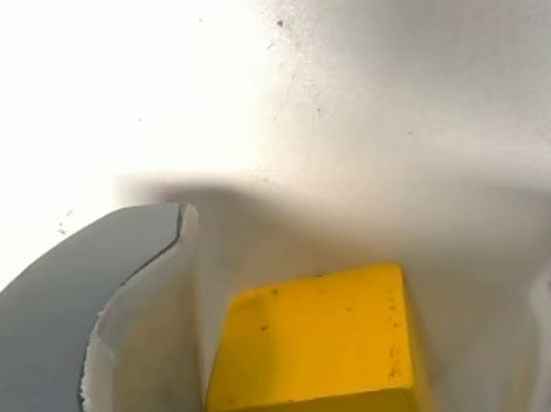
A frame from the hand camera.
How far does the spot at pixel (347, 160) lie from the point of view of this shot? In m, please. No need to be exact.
That's 0.14 m.
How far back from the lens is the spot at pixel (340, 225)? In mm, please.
Approximately 147 mm.
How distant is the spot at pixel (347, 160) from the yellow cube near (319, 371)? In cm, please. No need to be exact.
About 4 cm.
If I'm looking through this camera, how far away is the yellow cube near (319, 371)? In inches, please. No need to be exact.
5 in.
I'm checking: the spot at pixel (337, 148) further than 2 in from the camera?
Yes.
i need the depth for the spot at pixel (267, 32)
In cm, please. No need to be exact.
The depth is 13 cm.
